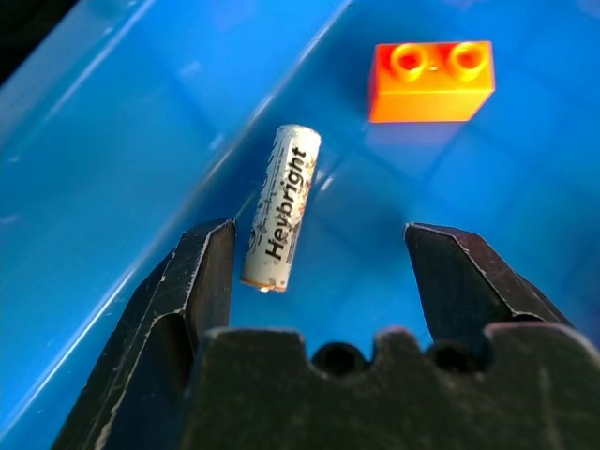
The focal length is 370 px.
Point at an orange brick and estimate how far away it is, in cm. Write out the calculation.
Pixel: (431, 81)
Opposite edges: (431, 42), (432, 122)
Span in pixels = sqrt((432 - 431)^2 + (122 - 42)^2) = 80 px
True span: about 2.4 cm
Depth = focal length * true span / span in pixels = 370 * 2.4 / 80 = 11.1 cm
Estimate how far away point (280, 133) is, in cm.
11.1
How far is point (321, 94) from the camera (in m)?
0.127
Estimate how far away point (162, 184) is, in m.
0.115
